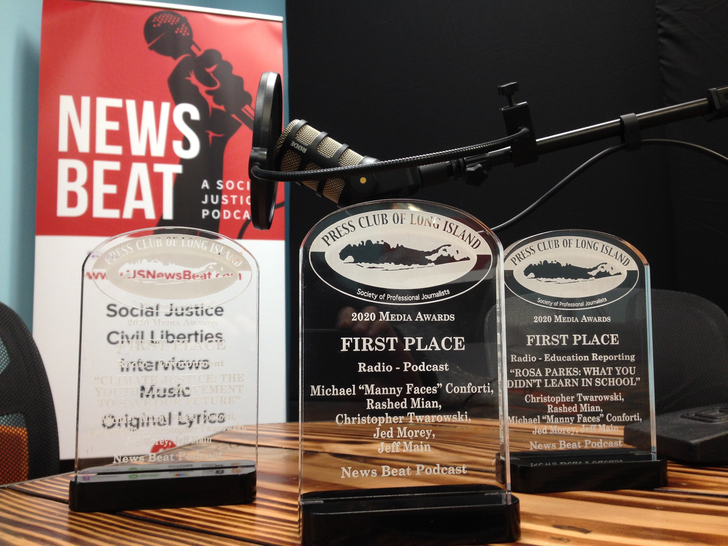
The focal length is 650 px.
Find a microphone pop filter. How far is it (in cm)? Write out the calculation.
Location: (265, 148)
Edge pixels: (259, 228), (271, 72)
Apparent size = sqrt((271 - 259)**2 + (228 - 72)**2) = 156 px
Real size ~ 16.0 cm
Distance = focal length * real size / apparent size = 650 * 16.0 / 156 = 66.7 cm
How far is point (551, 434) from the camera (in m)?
0.709
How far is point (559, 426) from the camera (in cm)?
71.1
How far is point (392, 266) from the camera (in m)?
0.589
